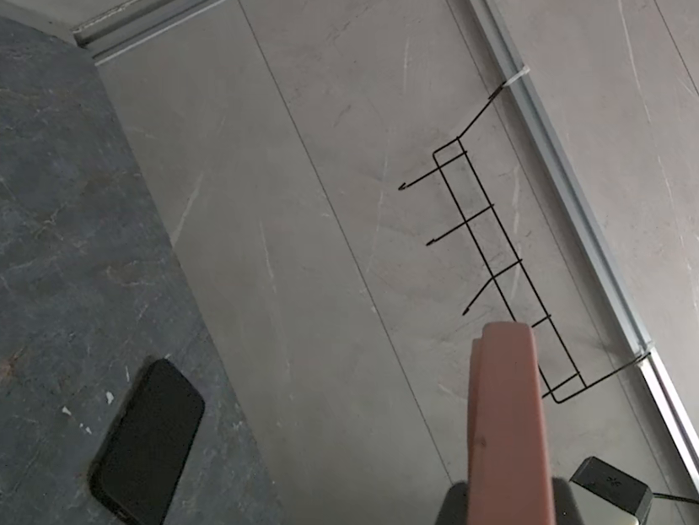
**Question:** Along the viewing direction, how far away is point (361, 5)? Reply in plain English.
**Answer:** The estimated depth of point (361, 5) from the camera is 764 millimetres.

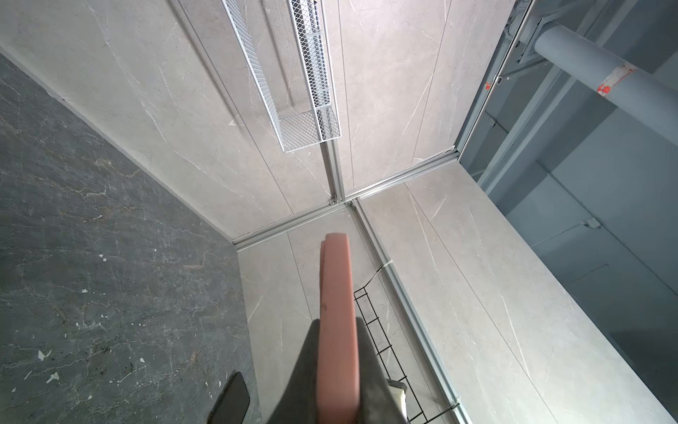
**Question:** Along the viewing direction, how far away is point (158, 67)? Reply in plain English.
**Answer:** The estimated depth of point (158, 67) from the camera is 406 millimetres.

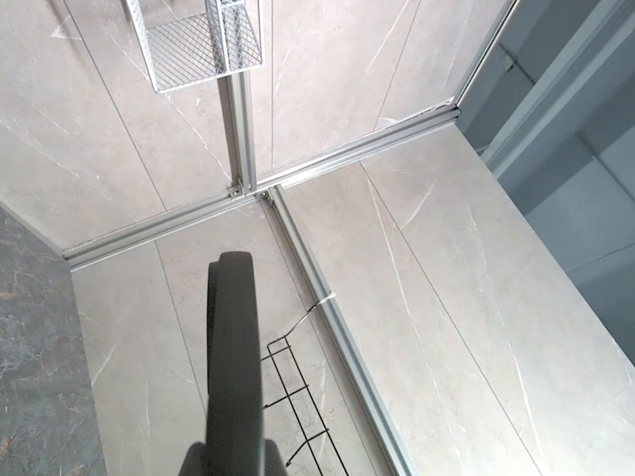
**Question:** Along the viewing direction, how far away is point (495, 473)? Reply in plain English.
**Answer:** The estimated depth of point (495, 473) from the camera is 711 millimetres.

